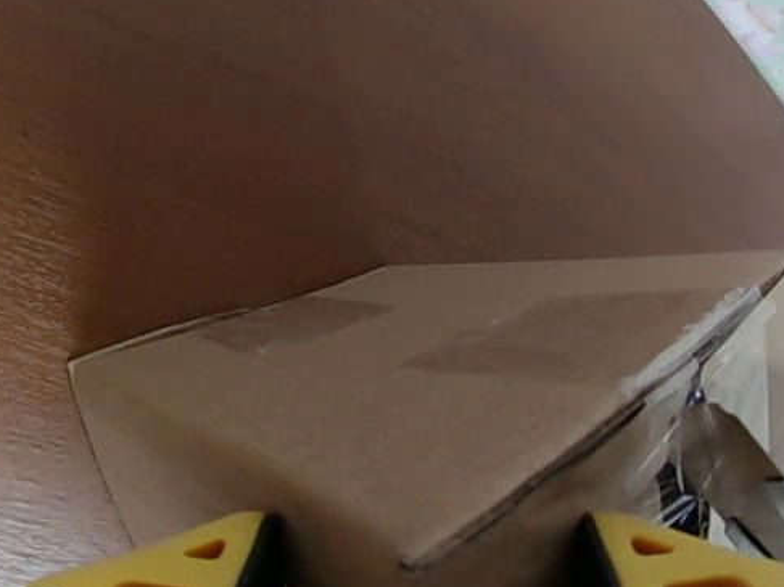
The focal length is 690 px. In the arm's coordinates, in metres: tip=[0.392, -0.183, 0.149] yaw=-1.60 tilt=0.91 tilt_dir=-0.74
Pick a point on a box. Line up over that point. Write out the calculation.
Box: pixel (433, 420)
Spot straight below the gripper: (149, 407)
Error right in the picture ≈ 0.000 m
Error up in the picture ≈ 0.017 m
Picture right, in the arm's axes = (cos(yaw), sin(yaw)) = (cos(-1.60), sin(-1.60)) = (-0.029, -1.000)
Picture up, in the arm's axes = (-sin(yaw), cos(yaw)) = (1.000, -0.029)
Move = error right × picture right + error up × picture up = 0.000 × (-0.029, -1.000) + 0.017 × (1.000, -0.029) = (0.017, 0.000) m
Goal = tip + move = (0.392, -0.183) + (0.017, 0.000) = (0.409, -0.183) m
Length of the move = √(0.017² + 0.000²) = 0.017 m
Lined up to begin with (within 0.02 m)? 0.017 < 0.02, so yes
